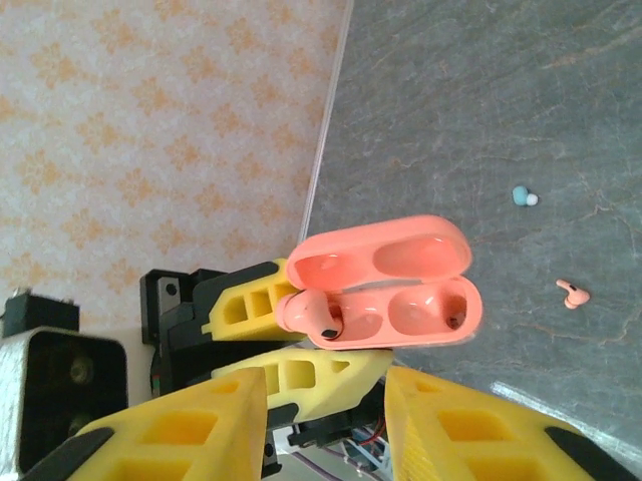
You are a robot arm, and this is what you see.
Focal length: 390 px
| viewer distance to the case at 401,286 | 129 millimetres |
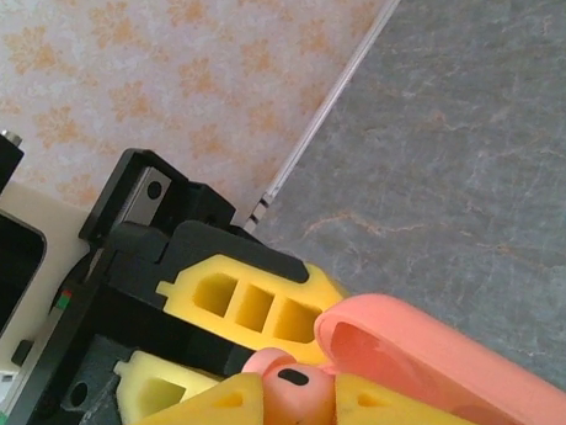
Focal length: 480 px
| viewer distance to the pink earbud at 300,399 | 84 millimetres |
